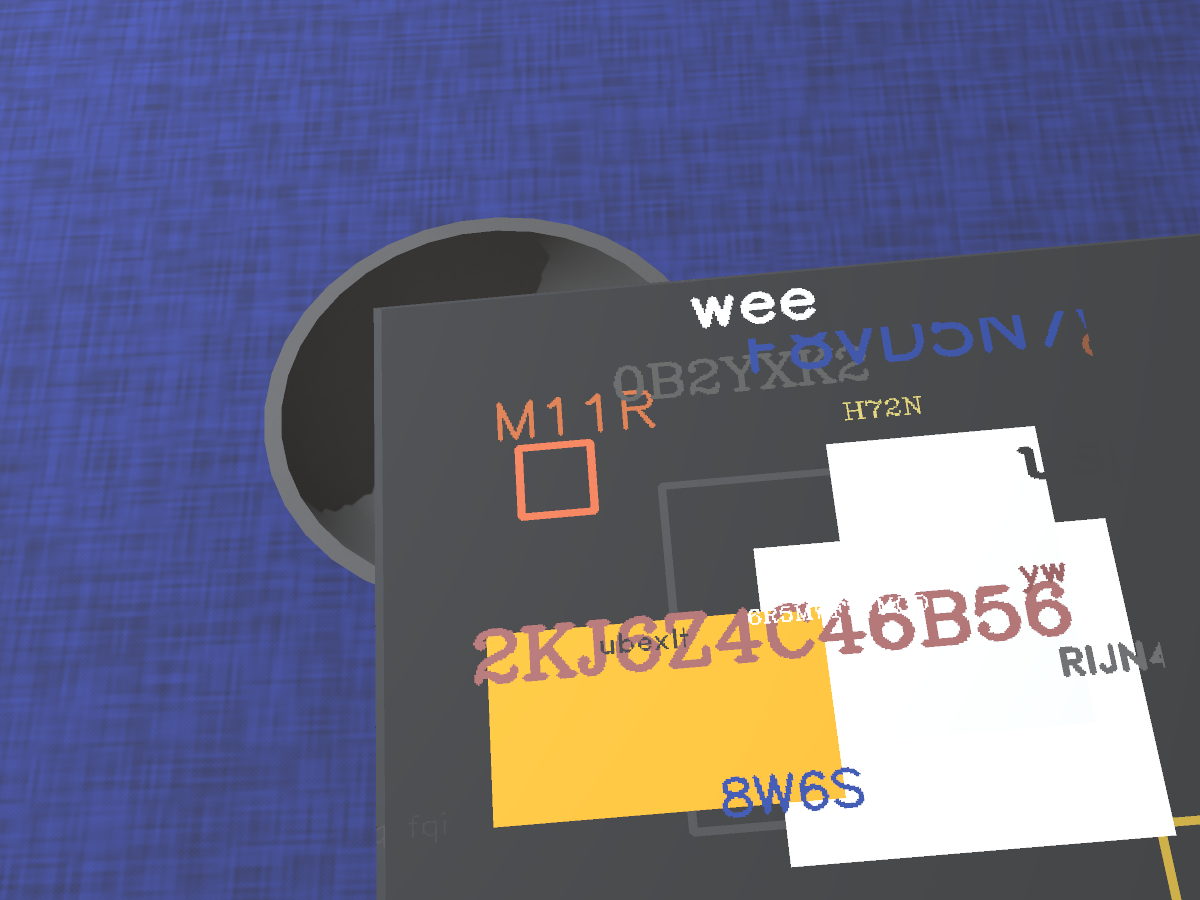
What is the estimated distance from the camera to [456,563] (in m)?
0.16

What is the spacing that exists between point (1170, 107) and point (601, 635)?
0.27m

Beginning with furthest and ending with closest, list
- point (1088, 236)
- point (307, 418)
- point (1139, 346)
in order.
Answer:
point (1088, 236), point (307, 418), point (1139, 346)

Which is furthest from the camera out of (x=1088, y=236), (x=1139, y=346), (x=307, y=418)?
(x=1088, y=236)

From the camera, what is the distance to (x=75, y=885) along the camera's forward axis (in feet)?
1.03

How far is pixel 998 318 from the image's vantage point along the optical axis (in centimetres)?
16.4

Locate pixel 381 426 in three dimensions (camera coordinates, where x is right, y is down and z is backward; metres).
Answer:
(-0.018, -0.002, -0.163)

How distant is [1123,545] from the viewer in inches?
6.01

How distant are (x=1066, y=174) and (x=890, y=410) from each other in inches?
9.04

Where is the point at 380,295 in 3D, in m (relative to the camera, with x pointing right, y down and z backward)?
(-0.040, -0.028, -0.352)

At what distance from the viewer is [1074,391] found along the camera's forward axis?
0.16 m

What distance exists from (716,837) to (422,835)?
0.02 m

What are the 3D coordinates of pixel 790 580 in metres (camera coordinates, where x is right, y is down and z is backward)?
(0.015, 0.010, -0.153)

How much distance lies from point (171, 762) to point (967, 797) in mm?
208

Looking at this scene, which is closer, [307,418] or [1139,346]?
[1139,346]

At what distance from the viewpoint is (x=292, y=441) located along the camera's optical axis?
1.100ft

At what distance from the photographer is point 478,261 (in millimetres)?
355

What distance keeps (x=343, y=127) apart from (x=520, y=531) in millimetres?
250

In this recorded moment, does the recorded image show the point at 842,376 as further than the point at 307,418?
No

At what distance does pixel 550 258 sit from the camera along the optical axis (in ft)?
1.16

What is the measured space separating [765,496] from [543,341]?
0.02 m

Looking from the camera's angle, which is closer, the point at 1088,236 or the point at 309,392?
the point at 309,392

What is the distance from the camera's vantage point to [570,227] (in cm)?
35.1
